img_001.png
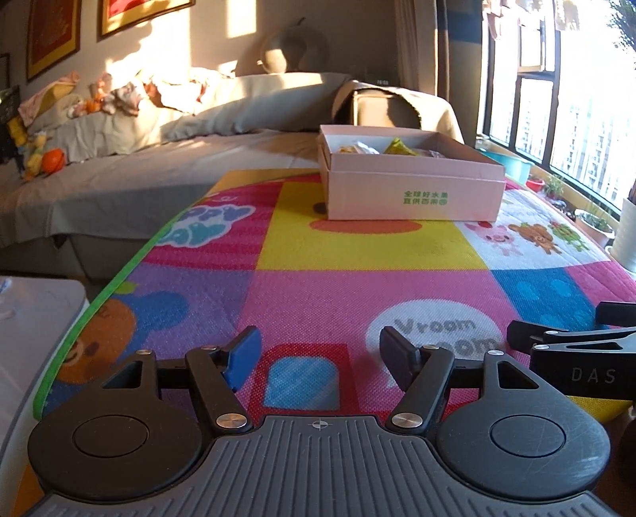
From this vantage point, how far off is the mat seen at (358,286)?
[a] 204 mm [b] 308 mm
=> a
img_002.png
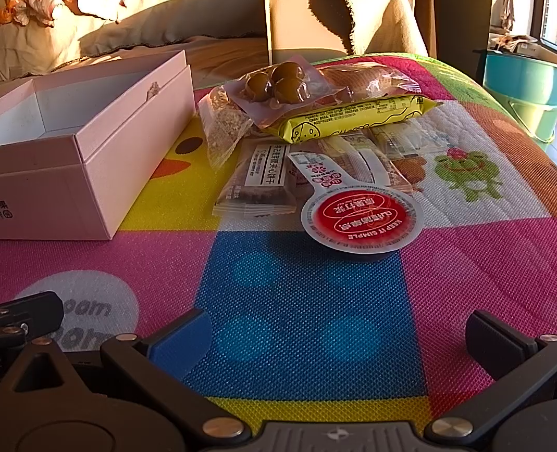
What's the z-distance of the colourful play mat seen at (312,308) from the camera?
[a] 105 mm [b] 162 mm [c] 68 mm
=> b
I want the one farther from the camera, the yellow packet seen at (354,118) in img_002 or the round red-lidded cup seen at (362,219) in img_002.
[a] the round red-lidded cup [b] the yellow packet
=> b
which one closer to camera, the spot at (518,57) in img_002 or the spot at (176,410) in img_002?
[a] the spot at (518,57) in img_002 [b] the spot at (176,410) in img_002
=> b
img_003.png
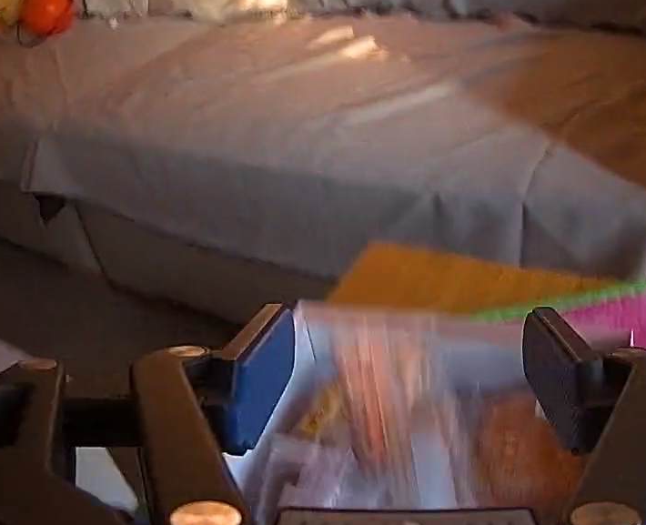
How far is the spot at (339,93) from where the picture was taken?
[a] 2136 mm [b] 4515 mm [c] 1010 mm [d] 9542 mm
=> c
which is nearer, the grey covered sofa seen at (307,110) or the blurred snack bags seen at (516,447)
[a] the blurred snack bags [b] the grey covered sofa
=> a
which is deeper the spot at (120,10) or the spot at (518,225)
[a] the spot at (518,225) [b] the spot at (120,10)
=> b
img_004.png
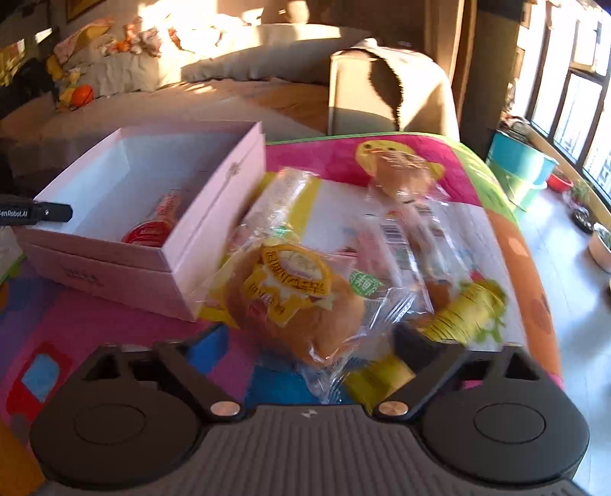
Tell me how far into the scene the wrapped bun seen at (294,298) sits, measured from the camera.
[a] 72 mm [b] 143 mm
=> b
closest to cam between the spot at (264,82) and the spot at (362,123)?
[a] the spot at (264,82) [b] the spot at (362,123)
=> b
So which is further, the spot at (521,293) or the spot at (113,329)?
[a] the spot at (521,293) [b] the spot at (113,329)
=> a
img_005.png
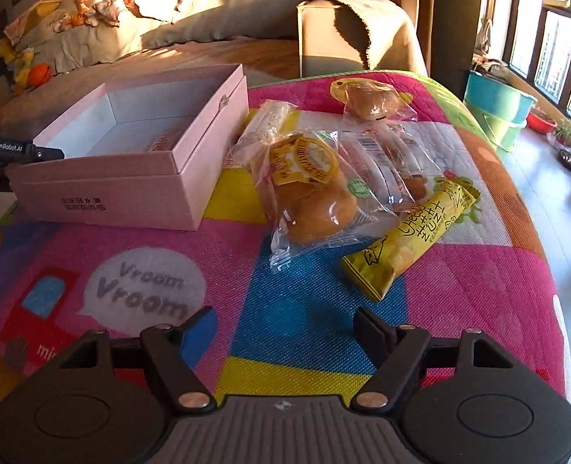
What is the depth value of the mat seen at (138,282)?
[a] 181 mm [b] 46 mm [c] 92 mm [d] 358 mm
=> a
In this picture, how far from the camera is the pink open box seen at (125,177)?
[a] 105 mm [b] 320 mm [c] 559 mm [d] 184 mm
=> d
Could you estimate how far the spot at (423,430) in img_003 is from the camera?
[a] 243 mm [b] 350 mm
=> b
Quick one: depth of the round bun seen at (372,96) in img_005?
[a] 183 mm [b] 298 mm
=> b
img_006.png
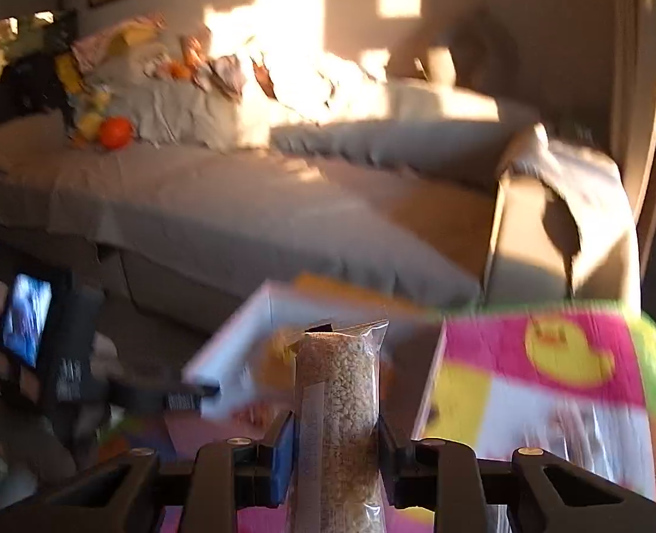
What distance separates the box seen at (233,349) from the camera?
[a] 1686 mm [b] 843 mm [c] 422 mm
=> c
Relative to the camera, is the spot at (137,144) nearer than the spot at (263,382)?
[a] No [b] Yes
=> a
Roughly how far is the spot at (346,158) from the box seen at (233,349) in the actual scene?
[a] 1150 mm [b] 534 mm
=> a
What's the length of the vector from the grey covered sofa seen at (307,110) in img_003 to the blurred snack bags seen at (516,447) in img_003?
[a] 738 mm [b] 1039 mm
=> a
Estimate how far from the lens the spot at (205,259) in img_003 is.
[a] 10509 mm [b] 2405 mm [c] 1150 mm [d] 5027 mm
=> c
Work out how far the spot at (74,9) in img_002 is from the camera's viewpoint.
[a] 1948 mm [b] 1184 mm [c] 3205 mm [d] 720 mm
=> b
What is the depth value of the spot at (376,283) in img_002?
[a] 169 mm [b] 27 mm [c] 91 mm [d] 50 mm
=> a
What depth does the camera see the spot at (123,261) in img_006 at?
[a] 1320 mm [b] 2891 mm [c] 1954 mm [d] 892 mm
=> a
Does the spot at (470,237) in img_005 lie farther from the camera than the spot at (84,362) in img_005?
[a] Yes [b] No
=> a
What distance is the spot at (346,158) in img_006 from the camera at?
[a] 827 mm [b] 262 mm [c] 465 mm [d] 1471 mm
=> d
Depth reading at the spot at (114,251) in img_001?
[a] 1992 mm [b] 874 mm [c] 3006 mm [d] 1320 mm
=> b
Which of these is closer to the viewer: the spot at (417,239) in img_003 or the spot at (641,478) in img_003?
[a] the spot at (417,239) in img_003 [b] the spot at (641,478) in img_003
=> b
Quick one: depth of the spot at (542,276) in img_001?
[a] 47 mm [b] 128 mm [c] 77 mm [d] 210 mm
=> d
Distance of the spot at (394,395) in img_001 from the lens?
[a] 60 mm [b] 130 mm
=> b
